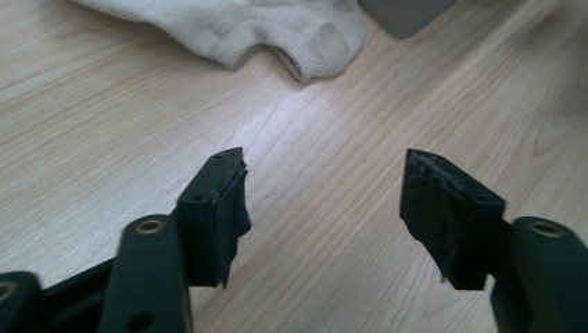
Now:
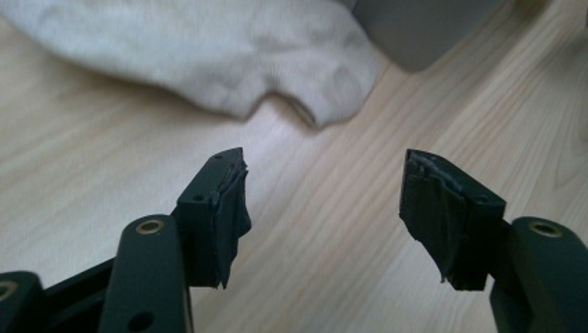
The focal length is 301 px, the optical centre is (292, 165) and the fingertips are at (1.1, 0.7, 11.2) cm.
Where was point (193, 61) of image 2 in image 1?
[185, 4]
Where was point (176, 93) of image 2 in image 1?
[167, 33]
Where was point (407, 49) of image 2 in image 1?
[394, 13]
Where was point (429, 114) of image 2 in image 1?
[414, 78]
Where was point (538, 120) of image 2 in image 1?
[522, 91]
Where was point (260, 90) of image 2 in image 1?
[249, 42]
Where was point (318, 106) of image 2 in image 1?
[305, 60]
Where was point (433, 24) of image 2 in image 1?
out of view
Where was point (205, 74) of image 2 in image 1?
[196, 18]
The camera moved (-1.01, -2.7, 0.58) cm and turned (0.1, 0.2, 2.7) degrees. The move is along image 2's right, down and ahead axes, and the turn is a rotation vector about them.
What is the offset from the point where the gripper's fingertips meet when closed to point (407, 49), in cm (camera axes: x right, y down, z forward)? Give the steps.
Same point in image 1: (394, 13)
Lens distortion: small
Corrected for the turn = (394, 13) rotated by (-0.1, -0.2, -2.7) degrees = (385, 9)
Parallax in y = 9 - 49 = -40 px
Pixels from centre = 9 - 165 = -156 px
Depth = (focal length * move down - pixels from centre * move ahead) / parallax = (301 * (-2.7) - (-156) * 0.58) / (-40) = (-812.7 - (-90.48)) / (-40) = -722.22 / (-40) = 18.1 cm
Right of the camera = (x - centre x) * depth / focal length = (407 - 292) * 18.1 / 301 = 6.9 cm
Down from the camera = (y - centre y) * depth / focal length = (49 - 165) * 18.1 / 301 = -7.0 cm
From the fingertips = (right, down, depth) - fingertips = (6.9, -7.0, 18.1) - (1.1, 0.7, 11.2) = (5.8, -7.7, 6.9) cm
Is that point where the fingertips would close? no
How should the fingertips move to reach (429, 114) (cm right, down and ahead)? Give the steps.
Same point in image 1: (414, 78)
Lens distortion: small
Corrected for the turn = (414, 78) rotated by (-0.1, -0.2, -2.7) degrees = (409, 73)
Parallax in y = 73 - 114 = -41 px
Pixels from centre = 73 - 165 = -92 px
Depth = (focal length * move down - pixels from centre * move ahead) / parallax = (301 * (-2.7) - (-92) * 0.58) / (-41) = (-812.7 - (-53.36)) / (-41) = -759.34 / (-41) = 18.5 cm
Right of the camera = (x - centre x) * depth / focal length = (429 - 292) * 18.5 / 301 = 8.4 cm
Down from the camera = (y - centre y) * depth / focal length = (114 - 165) * 18.5 / 301 = -3.1 cm
From the fingertips = (right, down, depth) - fingertips = (8.4, -3.1, 18.5) - (1.1, 0.7, 11.2) = (7.3, -3.8, 7.3) cm
Is that point where the fingertips would close? no
